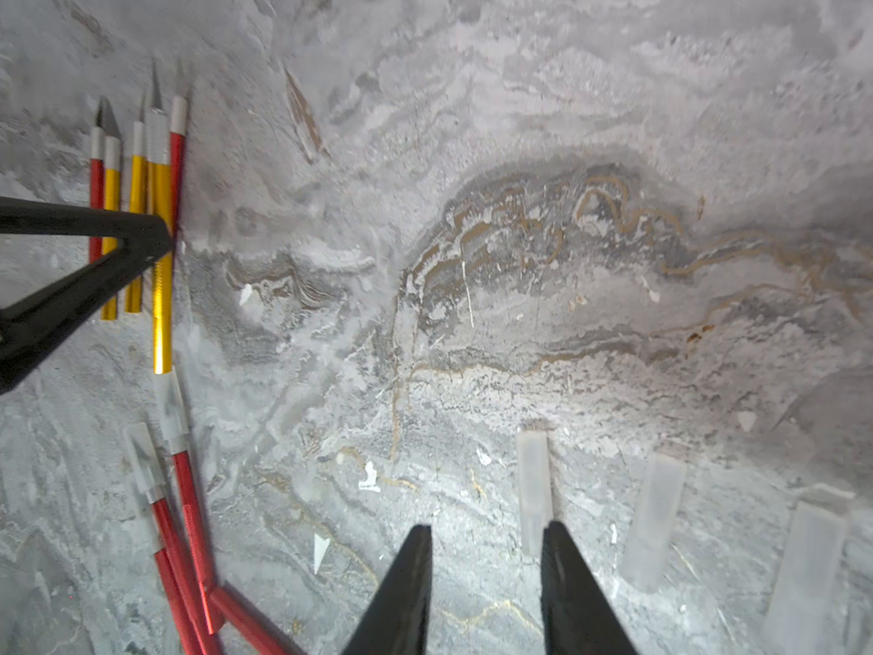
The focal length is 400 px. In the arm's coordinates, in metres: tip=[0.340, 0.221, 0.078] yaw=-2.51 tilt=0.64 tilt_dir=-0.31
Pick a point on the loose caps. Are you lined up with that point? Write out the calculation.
Loose caps: at (533, 493)
Where the gripper would land if lowered vertically: (564, 463)
Gap right in the image ~ -0.009 m
Gap up in the image ~ -0.009 m
Image right, in the arm's axes = (cos(yaw), sin(yaw)) = (cos(-2.51), sin(-2.51)) = (-0.807, -0.590)
Image up, in the arm's axes = (-sin(yaw), cos(yaw)) = (0.590, -0.807)
Move = gap right * image right + gap up * image up = -0.009 * (-0.807, -0.590) + (-0.009) * (0.590, -0.807) = (0.002, 0.013) m
Target = tip + move = (0.340, 0.221) + (0.002, 0.013) = (0.342, 0.234) m
Distance to move = sqrt(0.002**2 + 0.013**2) = 0.013 m
Lined up (within 0.02 m)? 0.013 < 0.02, so yes
